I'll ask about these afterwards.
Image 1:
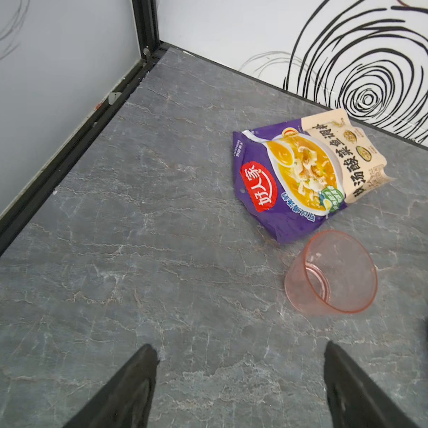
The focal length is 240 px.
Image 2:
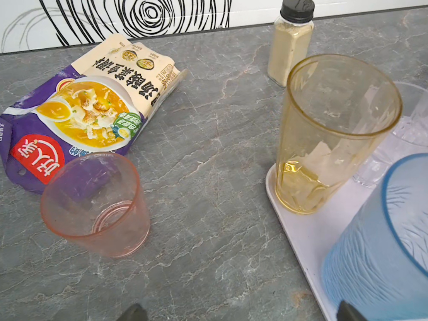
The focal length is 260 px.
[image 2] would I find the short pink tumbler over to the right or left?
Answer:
left
